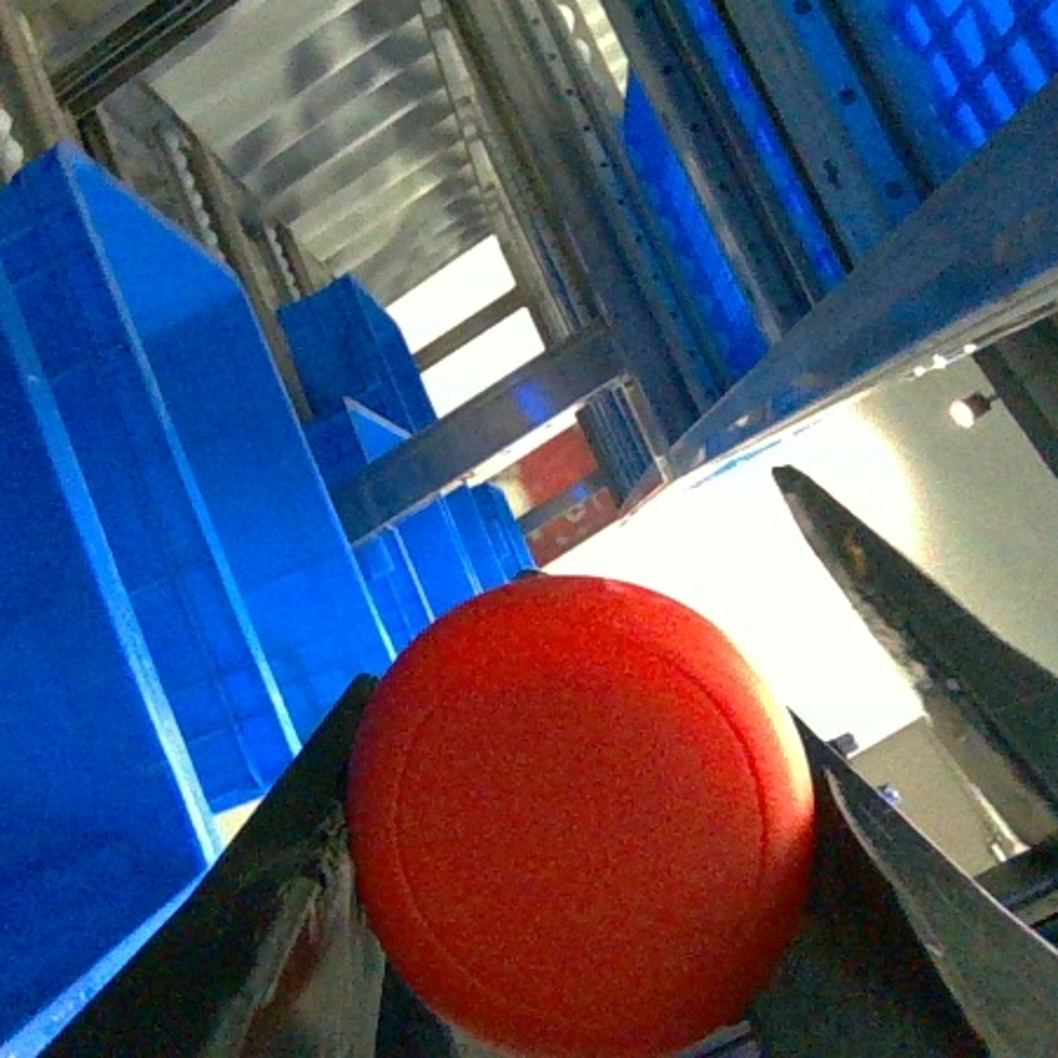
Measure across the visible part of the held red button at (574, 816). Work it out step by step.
Physical span ≈ 3.6 cm
Edges: (348, 816), (812, 816)
Span in pixels = 812 − 348 = 464 px
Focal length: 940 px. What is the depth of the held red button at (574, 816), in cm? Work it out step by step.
Depth = focal length × physical span ÷ span in pixels = 940 × 3.6 ÷ 464 = 7.3 cm
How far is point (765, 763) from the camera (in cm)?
7.2
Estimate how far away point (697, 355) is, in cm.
79.6
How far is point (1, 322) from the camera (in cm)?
38.9
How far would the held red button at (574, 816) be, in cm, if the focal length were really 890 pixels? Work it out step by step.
Depth = focal length × physical span ÷ span in pixels = 890 × 3.6 ÷ 464 = 6.9 cm
